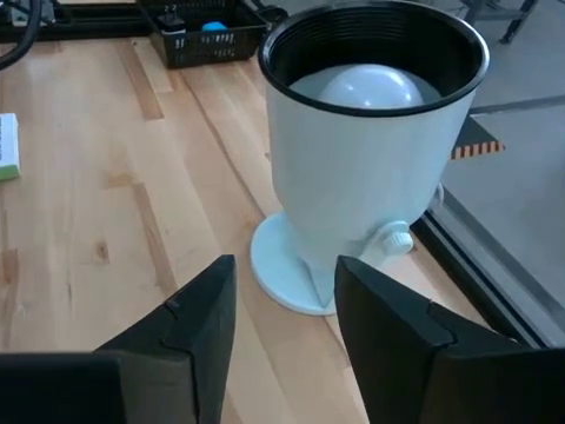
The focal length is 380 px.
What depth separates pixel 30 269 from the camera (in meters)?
0.276

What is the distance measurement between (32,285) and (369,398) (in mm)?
273

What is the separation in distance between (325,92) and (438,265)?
222 millimetres

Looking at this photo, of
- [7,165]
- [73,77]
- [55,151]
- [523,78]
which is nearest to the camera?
[7,165]

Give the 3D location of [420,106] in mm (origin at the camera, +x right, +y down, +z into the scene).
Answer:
(56, -43, 160)

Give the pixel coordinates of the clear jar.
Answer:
(371,140)

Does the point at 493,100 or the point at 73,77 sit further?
the point at 493,100

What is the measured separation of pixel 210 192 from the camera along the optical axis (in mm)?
363

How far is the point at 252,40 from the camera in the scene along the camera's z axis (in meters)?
0.529

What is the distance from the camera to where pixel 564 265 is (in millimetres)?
1640

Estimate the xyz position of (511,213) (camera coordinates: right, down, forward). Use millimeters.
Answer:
(1037, 8, 1803)

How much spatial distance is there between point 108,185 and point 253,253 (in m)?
0.152

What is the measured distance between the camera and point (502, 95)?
2.558 meters

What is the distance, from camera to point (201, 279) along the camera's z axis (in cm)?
8.6

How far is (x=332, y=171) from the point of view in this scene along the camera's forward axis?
0.188 meters

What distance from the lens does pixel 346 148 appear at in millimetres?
174

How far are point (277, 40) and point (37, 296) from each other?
23.9 cm

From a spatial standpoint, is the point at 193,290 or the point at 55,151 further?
the point at 55,151
